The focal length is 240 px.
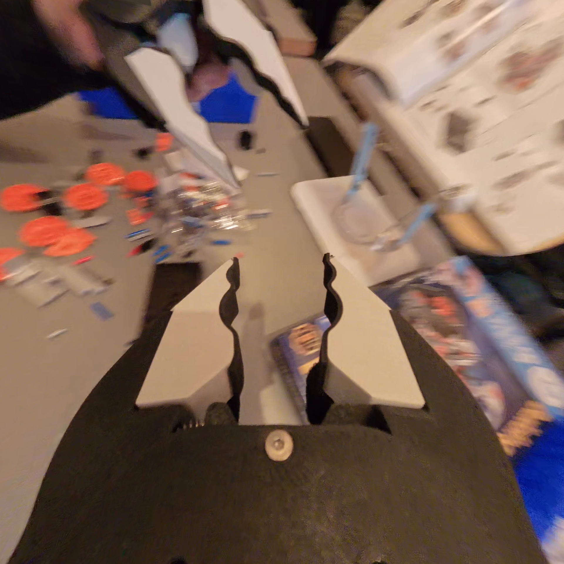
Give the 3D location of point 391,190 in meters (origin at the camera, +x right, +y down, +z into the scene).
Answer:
(0.228, -0.192, 0.494)

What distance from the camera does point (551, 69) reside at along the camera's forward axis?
20.4cm

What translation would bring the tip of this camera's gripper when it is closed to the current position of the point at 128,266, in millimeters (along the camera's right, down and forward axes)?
(-192, -5, 143)

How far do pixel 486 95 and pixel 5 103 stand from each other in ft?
1.513

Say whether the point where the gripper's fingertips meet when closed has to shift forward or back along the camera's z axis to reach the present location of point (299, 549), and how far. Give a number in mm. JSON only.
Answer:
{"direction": "back", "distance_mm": 115}

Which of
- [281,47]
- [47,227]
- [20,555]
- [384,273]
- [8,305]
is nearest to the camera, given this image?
[20,555]

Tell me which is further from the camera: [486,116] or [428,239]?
[428,239]

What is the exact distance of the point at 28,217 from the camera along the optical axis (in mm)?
293

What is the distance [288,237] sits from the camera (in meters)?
0.375

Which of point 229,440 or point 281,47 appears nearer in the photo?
point 229,440

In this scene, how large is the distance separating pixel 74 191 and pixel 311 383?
0.378 meters

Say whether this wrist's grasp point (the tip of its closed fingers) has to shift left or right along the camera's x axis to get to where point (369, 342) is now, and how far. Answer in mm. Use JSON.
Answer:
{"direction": "right", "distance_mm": 28}

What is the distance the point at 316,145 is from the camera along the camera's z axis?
502 millimetres

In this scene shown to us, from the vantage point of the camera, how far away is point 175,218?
1.118ft

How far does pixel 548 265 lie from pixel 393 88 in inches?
44.81

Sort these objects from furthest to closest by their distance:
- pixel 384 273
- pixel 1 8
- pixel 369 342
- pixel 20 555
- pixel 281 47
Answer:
pixel 281 47, pixel 384 273, pixel 1 8, pixel 369 342, pixel 20 555

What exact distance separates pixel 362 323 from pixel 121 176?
1.321 ft

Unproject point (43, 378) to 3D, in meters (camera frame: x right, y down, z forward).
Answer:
(-0.228, 0.093, 0.227)

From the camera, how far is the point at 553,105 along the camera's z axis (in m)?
0.201

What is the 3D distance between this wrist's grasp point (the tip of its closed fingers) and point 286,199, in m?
0.289

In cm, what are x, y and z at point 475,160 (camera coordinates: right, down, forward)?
(18.1, -11.4, 22.1)

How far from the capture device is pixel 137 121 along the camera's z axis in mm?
412

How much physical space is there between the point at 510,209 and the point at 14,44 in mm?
435

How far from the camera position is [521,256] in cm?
97.8

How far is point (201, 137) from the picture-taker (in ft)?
0.576

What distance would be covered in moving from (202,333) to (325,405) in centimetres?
18.3

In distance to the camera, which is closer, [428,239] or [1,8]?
[1,8]
